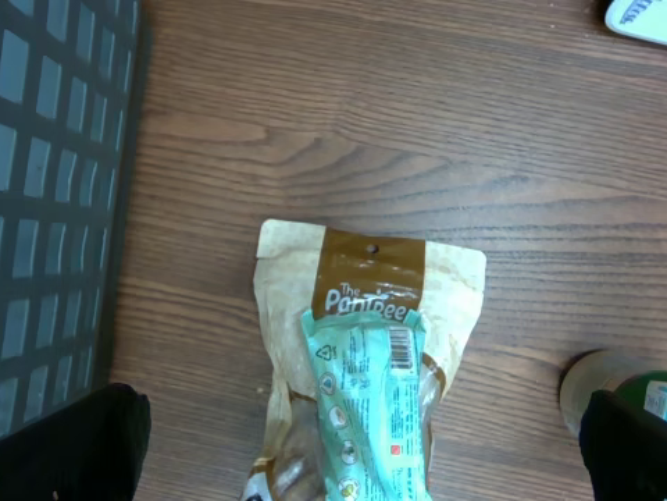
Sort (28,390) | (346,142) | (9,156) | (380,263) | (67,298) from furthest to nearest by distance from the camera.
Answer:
1. (346,142)
2. (380,263)
3. (67,298)
4. (28,390)
5. (9,156)

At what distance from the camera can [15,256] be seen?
20.4 cm

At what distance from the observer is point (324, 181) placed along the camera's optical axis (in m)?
0.320

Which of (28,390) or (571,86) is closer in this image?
(28,390)

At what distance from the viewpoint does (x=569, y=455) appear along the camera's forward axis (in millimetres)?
304

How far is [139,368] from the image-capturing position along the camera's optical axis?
32.8 cm

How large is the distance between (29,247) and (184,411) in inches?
6.48

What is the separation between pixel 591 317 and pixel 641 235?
6.7 centimetres

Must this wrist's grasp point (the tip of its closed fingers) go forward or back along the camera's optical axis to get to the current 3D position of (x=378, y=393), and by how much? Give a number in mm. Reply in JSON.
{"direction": "forward", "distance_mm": 170}

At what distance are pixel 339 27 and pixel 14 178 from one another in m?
0.227

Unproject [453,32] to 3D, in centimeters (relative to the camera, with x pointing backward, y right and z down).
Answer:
(-31.5, 8.5, -15.5)

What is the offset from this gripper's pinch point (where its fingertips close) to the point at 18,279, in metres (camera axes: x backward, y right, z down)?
(-0.112, -0.144, -0.021)

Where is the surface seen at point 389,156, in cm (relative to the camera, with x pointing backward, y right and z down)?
(-31.7, 4.0, -6.6)

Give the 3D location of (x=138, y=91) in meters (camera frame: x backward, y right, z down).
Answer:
(-0.324, -0.137, -0.112)

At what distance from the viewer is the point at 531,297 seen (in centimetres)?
30.8

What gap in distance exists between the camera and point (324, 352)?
0.259 metres

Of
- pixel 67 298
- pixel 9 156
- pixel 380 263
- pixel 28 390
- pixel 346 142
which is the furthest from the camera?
pixel 346 142

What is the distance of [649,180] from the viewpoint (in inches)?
11.90

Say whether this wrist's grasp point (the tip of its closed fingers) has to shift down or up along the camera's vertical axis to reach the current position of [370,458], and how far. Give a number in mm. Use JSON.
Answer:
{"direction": "down", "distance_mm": 83}

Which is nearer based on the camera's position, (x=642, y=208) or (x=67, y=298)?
(x=67, y=298)

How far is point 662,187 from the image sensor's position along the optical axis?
0.301m

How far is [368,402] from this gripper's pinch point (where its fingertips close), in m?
0.178

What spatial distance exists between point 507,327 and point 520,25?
214 millimetres

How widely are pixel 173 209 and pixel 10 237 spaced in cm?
13.3

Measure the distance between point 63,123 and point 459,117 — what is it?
0.239 meters

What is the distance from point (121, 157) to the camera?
0.295 metres

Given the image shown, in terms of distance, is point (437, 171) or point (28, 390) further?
point (437, 171)
